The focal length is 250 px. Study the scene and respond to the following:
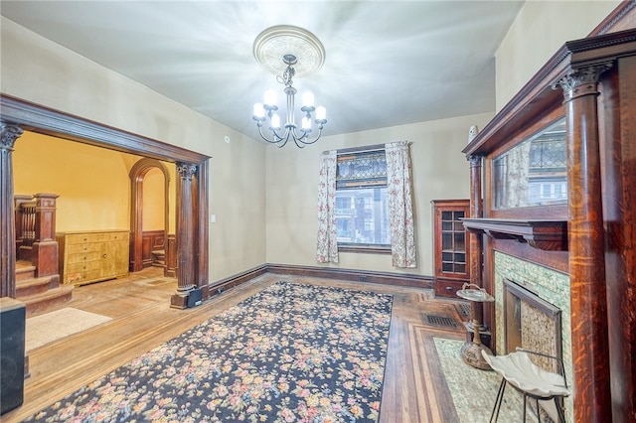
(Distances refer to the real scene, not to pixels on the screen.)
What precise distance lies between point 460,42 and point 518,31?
0.42 m

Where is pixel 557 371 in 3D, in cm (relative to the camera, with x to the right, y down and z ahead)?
(136, 91, 140)

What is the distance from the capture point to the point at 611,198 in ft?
3.22

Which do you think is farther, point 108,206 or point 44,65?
point 108,206

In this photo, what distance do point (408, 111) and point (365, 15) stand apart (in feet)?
7.11

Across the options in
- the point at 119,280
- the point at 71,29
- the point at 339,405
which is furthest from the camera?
the point at 119,280

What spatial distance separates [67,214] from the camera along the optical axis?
4.95 meters

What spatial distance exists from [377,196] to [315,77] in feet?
8.41

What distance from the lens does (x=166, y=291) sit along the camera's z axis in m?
4.19

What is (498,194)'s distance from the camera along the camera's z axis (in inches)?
84.7

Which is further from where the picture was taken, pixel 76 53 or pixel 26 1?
pixel 76 53

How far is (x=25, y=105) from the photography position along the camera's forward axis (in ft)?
6.60

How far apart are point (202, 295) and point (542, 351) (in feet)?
12.4

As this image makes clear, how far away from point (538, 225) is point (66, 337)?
164 inches

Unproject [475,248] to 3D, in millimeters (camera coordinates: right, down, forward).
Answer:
(1581, 374, 2475)

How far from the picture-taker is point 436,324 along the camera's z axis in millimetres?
2904

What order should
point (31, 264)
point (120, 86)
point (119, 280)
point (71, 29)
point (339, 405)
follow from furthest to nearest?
point (119, 280), point (31, 264), point (120, 86), point (71, 29), point (339, 405)

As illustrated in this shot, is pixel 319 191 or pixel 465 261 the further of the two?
pixel 319 191

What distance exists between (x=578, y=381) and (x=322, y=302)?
283 centimetres

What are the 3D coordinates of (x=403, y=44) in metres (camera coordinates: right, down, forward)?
(0.77, -1.50, 2.21)

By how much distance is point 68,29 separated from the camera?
81.0 inches

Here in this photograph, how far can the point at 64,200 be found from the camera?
4922 millimetres

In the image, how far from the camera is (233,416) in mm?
1590
